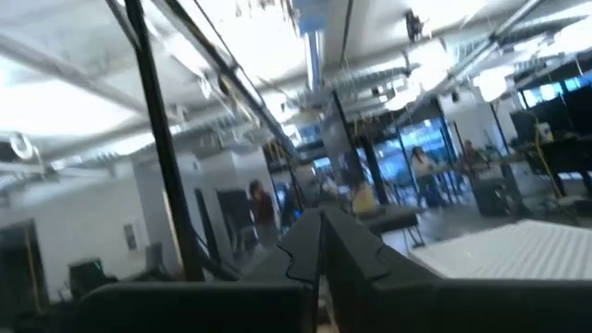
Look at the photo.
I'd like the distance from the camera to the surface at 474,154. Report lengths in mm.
It's about 4371 millimetres away.
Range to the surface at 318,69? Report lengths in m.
Maybe 3.72 metres.
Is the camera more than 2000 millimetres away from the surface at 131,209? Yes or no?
yes
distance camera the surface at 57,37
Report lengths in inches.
Somewhere near 93 inches.
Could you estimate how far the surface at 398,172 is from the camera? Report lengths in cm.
Looks like 464 centimetres.
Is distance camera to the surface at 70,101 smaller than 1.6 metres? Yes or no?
no
